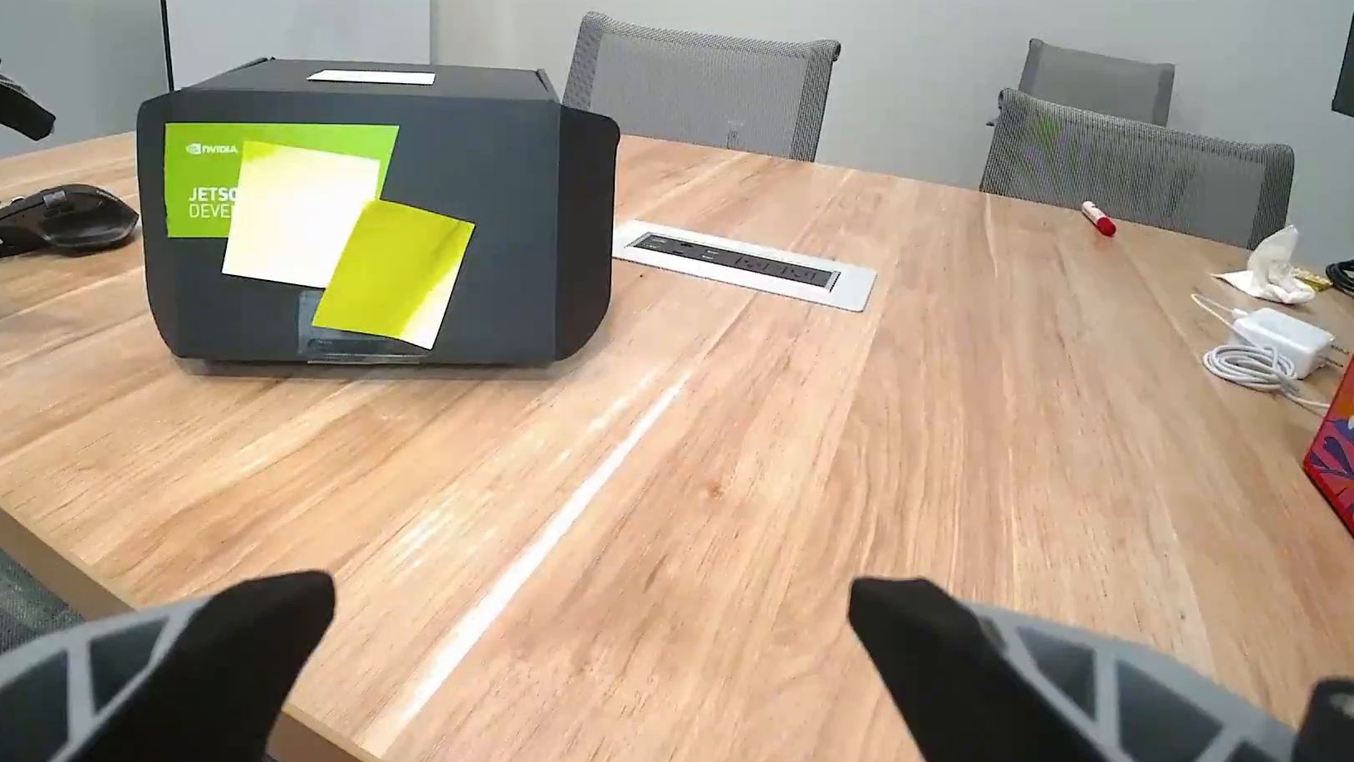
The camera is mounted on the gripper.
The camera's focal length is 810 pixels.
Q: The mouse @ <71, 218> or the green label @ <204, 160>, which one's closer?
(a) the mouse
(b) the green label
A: b
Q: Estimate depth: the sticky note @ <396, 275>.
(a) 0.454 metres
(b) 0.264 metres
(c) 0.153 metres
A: a
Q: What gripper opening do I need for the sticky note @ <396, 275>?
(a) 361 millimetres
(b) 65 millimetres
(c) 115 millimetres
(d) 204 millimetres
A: b
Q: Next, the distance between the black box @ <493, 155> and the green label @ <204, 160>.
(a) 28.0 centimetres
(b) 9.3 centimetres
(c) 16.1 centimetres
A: c
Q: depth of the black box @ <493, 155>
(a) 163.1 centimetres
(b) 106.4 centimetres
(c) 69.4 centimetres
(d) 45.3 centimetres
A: d
